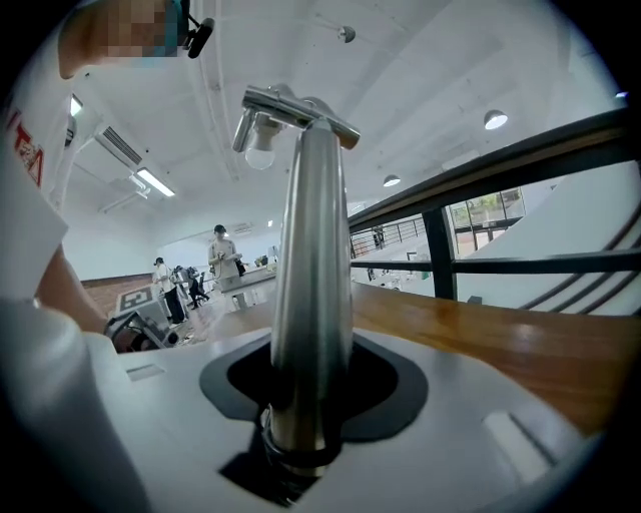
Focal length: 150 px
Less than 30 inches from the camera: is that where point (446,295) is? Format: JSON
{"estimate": true}

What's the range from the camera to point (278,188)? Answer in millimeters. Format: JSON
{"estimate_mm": 4279}

